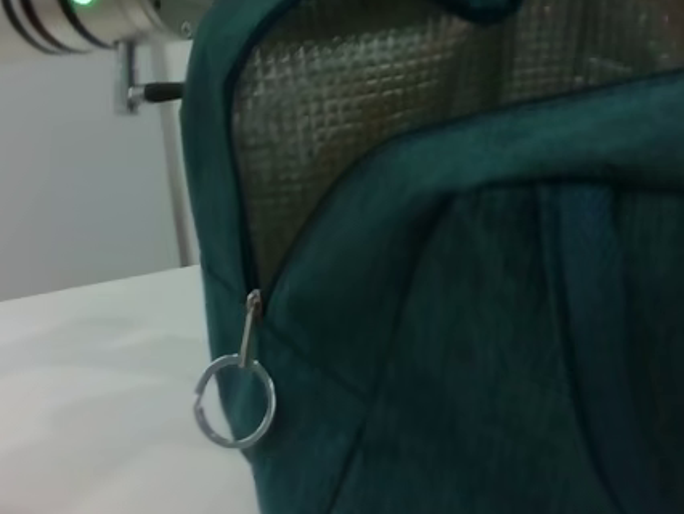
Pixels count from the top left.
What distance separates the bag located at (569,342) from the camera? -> Approx. 26.8 centimetres.
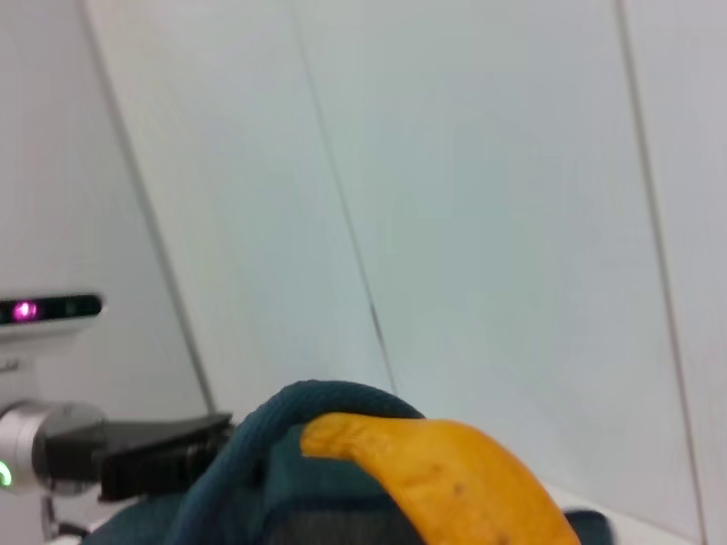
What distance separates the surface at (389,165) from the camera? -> Approx. 65.6 centimetres.
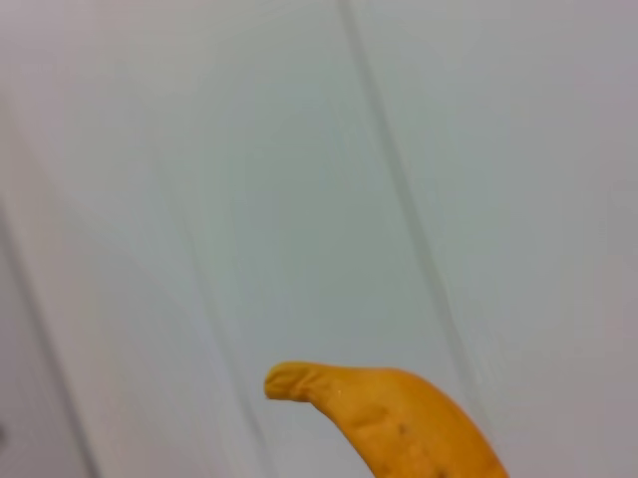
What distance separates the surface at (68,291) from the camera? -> Approx. 108.3 centimetres.
